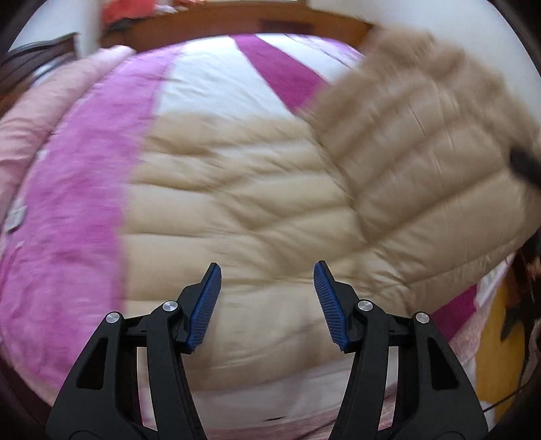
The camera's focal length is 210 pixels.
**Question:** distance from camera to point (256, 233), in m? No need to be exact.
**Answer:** approximately 0.20 m

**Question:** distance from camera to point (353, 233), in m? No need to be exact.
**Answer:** approximately 0.21 m

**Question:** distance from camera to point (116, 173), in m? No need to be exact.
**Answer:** approximately 0.27 m

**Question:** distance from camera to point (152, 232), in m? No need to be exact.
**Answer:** approximately 0.20 m

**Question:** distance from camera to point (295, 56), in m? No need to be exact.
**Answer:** approximately 0.65 m

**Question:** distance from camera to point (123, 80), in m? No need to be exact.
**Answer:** approximately 0.56 m

